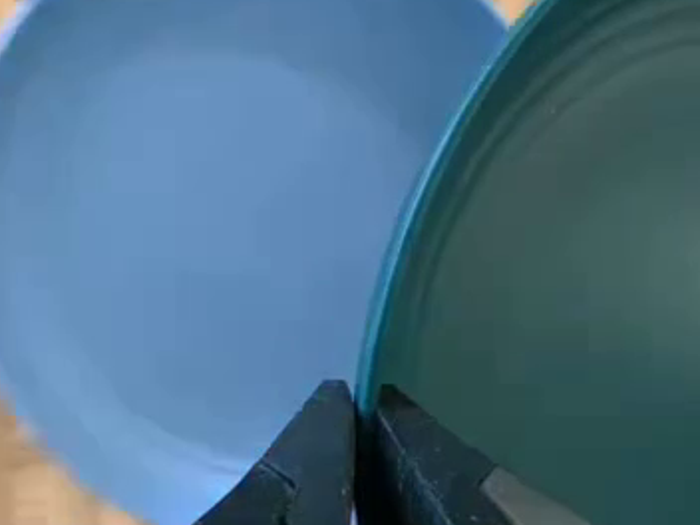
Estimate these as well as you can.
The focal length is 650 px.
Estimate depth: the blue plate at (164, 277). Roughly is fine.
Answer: Approximately 0.20 metres.
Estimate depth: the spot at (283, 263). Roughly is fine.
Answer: Approximately 0.22 metres.
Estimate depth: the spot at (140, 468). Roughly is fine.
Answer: Approximately 0.18 metres.
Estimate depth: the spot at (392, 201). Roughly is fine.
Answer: Approximately 0.23 metres.
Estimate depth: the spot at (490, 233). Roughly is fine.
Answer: Approximately 0.12 metres.
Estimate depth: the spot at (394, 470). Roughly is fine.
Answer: Approximately 0.08 metres.
